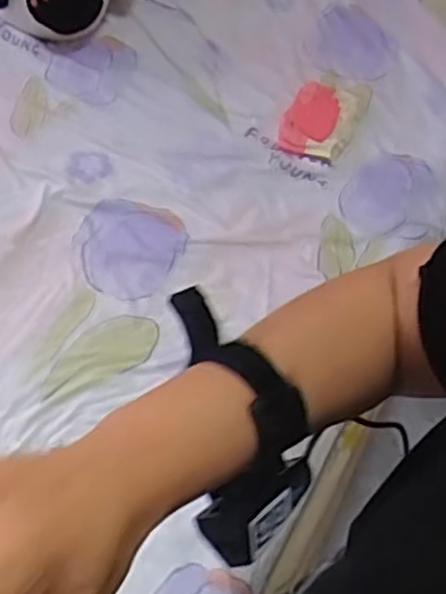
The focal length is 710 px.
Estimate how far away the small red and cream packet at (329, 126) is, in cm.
125.7
